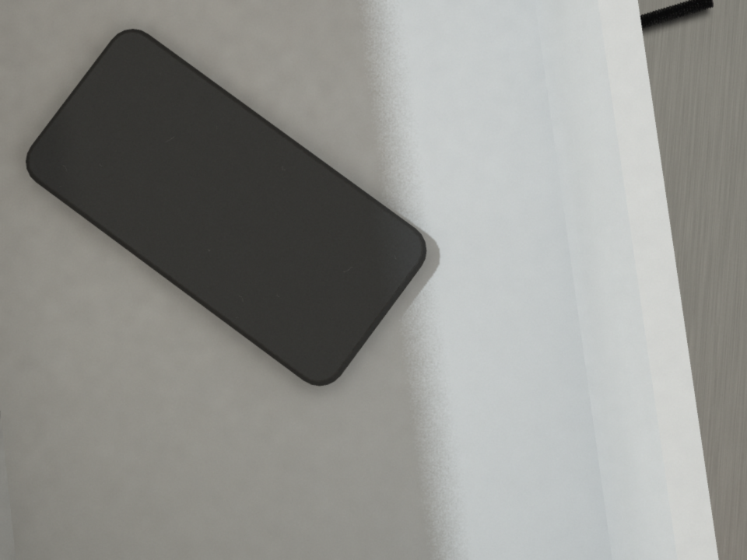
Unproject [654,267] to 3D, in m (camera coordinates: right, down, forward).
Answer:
(0.080, -0.003, 0.508)

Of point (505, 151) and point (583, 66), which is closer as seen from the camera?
point (583, 66)

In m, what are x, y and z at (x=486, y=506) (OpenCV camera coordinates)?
(0.045, 0.091, 0.718)

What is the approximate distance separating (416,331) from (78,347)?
13.8cm

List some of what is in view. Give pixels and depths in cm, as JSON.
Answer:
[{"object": "phone", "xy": [226, 207], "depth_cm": 72.6}]

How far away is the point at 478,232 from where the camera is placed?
2.391 ft

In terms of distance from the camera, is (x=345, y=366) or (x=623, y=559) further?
(x=345, y=366)

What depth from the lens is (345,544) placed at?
0.72 meters

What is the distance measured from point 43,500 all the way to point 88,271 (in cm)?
9.4

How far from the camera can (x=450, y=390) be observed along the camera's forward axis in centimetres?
72.3

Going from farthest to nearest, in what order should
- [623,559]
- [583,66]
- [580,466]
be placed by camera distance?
1. [580,466]
2. [623,559]
3. [583,66]

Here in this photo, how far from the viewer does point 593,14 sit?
0.53 metres

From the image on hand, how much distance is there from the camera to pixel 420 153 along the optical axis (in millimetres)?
733

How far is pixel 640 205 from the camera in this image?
1.672 feet

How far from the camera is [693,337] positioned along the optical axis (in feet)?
2.38

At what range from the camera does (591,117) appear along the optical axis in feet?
1.88

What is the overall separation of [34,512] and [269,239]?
0.15m

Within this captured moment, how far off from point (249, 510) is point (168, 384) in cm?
6.1
